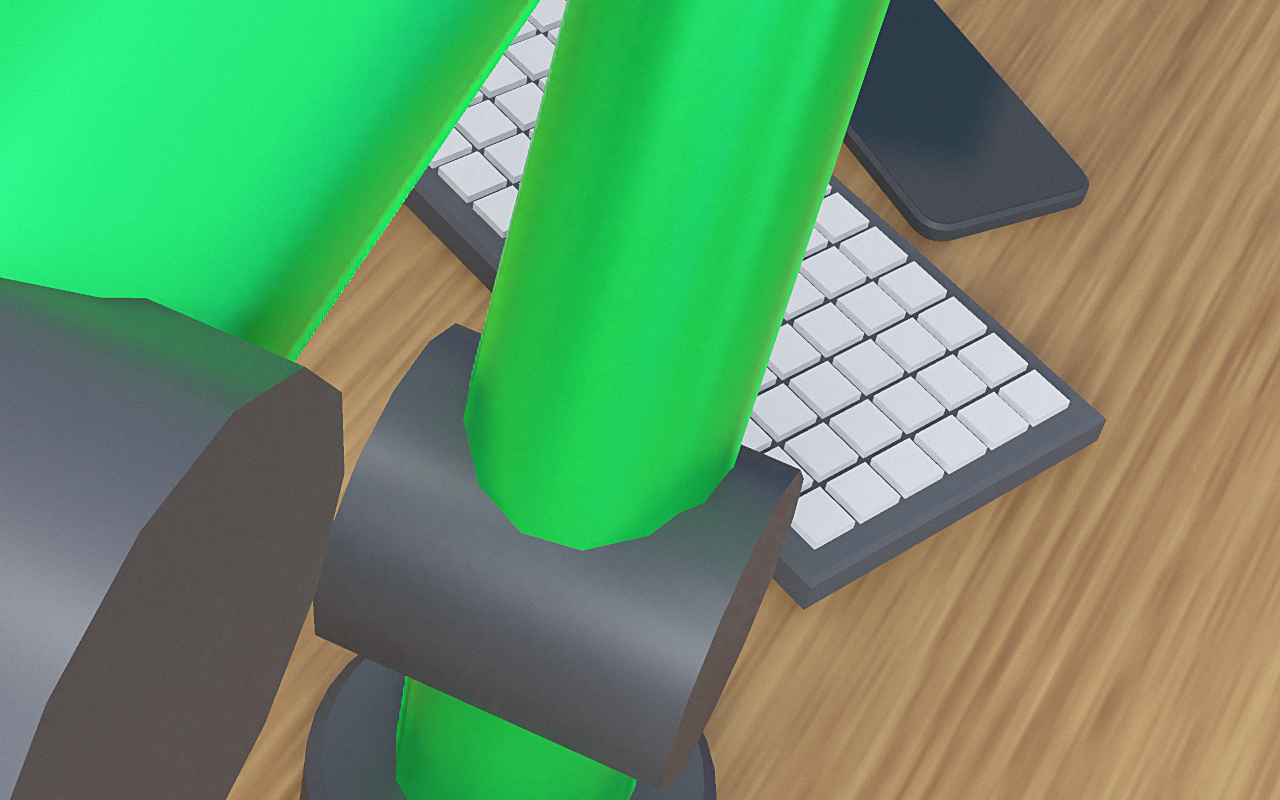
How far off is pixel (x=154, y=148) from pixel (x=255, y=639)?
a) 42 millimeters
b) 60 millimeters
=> b
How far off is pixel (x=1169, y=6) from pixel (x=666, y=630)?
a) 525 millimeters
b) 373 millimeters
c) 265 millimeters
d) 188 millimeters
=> a
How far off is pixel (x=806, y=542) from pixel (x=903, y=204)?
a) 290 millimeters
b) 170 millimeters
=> b
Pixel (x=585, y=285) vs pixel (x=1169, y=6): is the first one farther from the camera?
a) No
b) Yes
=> a
